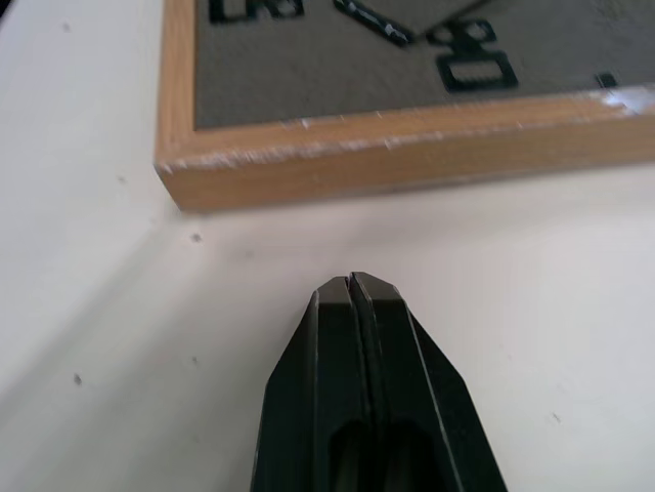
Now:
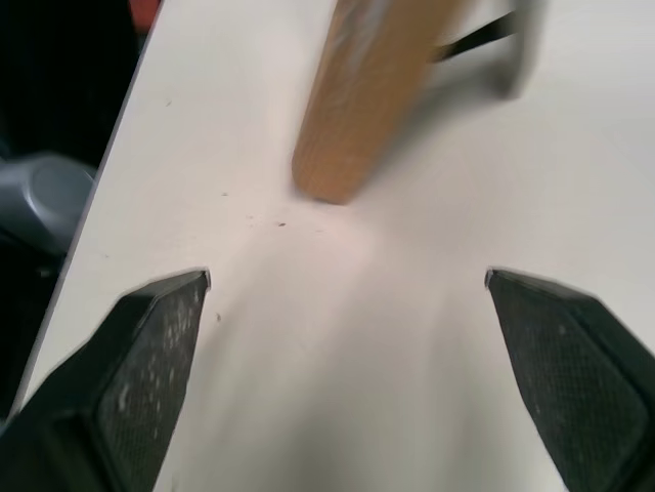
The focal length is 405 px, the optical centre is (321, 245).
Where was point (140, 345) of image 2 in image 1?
on the gripper
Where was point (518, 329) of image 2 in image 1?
on the gripper
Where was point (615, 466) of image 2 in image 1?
on the gripper
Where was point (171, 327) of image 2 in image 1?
on the gripper
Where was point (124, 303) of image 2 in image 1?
on the gripper
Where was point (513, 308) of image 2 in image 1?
on the gripper
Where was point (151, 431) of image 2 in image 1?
on the gripper
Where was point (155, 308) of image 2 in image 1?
on the gripper
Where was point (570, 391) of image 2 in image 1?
on the gripper
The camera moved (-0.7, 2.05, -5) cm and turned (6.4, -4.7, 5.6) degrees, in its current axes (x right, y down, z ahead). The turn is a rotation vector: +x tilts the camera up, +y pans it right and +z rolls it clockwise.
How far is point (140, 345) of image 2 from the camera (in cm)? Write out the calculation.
Same point in image 1: it moves with the camera, so can't triangulate
Depth ≈ 6.5 cm
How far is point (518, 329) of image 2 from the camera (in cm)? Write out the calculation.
Same point in image 1: it moves with the camera, so can't triangulate
Depth ≈ 8.9 cm
